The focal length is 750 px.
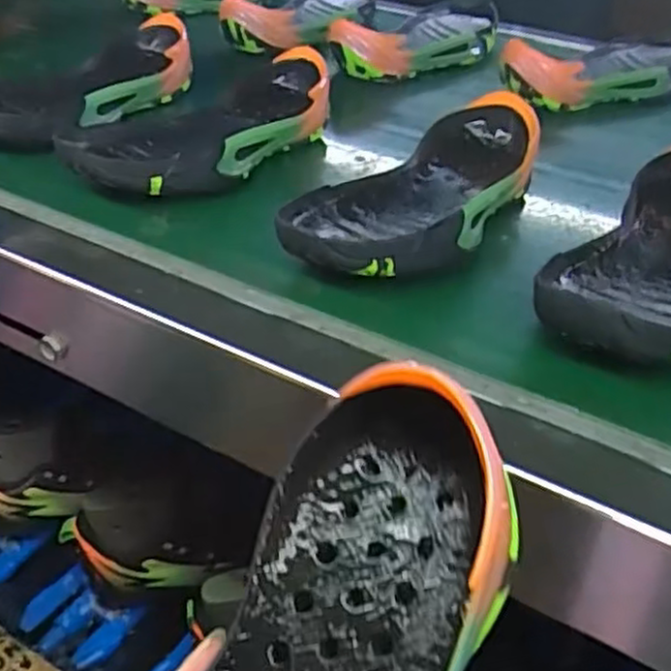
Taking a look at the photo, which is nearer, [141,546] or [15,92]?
[15,92]

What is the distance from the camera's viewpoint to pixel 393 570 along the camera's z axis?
0.247m

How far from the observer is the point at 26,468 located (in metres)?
0.741

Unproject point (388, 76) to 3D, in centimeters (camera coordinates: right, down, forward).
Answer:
(5.1, -24.8, 70.8)

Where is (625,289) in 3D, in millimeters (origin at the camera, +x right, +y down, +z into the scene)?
(164, -26, 420)

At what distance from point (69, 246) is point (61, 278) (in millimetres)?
33

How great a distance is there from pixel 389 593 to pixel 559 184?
1.377ft

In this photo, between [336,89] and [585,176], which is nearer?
[585,176]

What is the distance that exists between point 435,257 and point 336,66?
37.5 centimetres

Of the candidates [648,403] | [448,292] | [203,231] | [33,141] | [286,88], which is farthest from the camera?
[286,88]

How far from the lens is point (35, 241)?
45.2cm

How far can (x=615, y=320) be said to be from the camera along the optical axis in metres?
0.346

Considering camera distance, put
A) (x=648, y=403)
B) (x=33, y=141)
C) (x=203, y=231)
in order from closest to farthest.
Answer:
(x=648, y=403) → (x=203, y=231) → (x=33, y=141)

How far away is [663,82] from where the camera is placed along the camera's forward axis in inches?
27.55

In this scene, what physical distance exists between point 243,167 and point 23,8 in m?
0.615

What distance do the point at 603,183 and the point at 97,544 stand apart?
1.735 ft

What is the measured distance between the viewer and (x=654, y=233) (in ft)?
1.506

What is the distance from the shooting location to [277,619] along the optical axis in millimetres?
248

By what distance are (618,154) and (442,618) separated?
0.473 metres

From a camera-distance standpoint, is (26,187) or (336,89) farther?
(336,89)

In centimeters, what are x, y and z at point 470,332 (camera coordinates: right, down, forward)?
(7.1, -0.2, 39.8)

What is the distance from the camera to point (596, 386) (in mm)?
385

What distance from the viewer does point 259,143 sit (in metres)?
0.545
